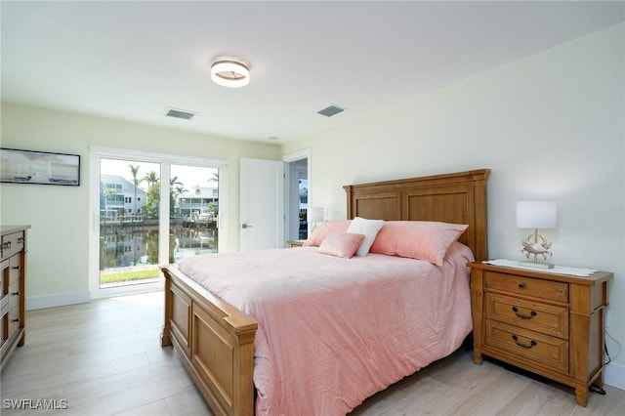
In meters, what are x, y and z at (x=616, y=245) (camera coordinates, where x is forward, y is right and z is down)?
(2.02, 2.00, 0.25)

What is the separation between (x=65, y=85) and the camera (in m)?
2.98

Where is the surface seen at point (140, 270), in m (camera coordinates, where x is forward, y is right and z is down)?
(4.39, -2.47, 0.90)

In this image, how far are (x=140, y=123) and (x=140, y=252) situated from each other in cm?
181

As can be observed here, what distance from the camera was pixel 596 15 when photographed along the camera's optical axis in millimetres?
1943

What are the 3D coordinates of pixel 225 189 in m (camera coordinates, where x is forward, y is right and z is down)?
(5.00, -1.43, -0.29)

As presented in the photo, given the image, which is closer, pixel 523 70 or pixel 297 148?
pixel 523 70

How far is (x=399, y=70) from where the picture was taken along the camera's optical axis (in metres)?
2.67

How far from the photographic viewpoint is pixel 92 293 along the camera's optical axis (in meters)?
3.98

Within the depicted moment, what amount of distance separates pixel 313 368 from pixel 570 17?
263cm

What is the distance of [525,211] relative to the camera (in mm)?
2105

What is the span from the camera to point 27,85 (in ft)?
9.79

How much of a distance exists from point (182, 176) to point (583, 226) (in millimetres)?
4669

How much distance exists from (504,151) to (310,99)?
76.4 inches

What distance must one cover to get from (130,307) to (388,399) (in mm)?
3185

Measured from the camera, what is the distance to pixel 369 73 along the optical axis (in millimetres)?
2727

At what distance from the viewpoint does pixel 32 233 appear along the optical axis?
361 cm

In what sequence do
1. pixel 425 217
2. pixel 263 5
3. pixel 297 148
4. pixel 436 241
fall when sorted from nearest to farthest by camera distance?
pixel 263 5
pixel 436 241
pixel 425 217
pixel 297 148

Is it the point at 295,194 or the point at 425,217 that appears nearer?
the point at 425,217

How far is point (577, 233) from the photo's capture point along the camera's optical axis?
7.16 feet

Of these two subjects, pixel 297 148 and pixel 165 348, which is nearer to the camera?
pixel 165 348

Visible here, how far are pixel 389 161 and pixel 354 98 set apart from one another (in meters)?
0.83

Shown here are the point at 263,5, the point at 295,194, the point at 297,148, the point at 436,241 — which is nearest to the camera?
the point at 263,5
